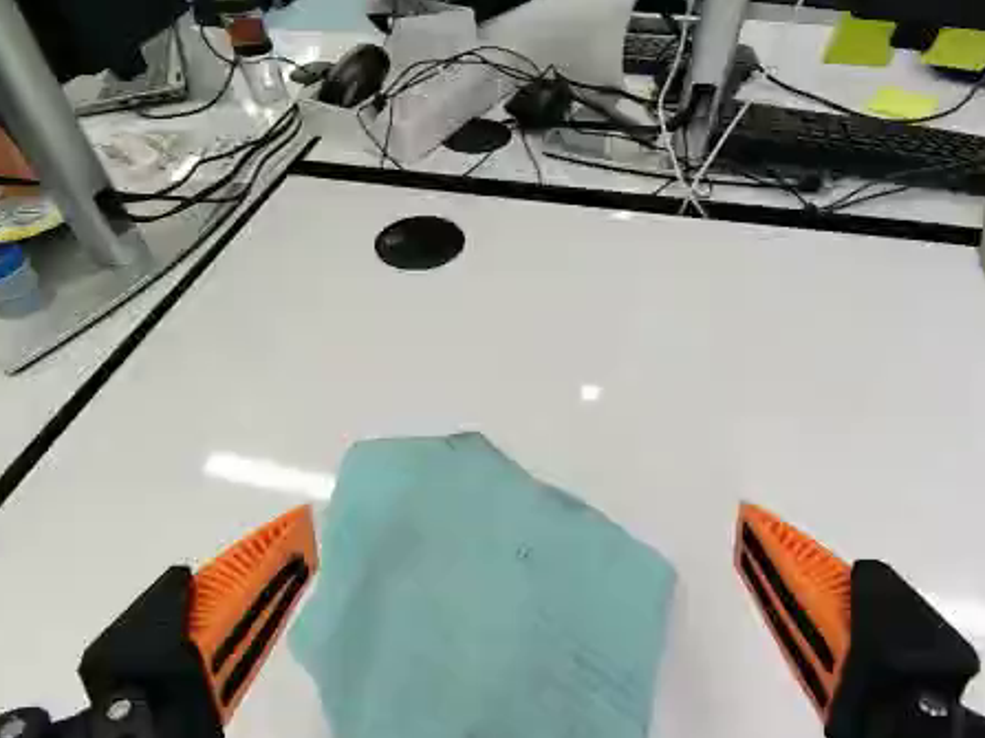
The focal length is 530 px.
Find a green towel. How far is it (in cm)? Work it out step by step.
Position in the image: (481, 628)
Edges: (292, 642), (651, 699)
Apparent size = √((651 − 292)² + (699 − 642)²) = 363 px
True size ≈ 18.6 cm
Depth = focal length × true size ÷ apparent size = 530 × 18.6 ÷ 363 = 27.2 cm
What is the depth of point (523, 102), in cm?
64.1
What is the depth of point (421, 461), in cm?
32.7
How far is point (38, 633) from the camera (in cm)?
27.5
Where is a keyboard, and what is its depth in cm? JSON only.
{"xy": [778, 139], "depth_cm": 57.3}
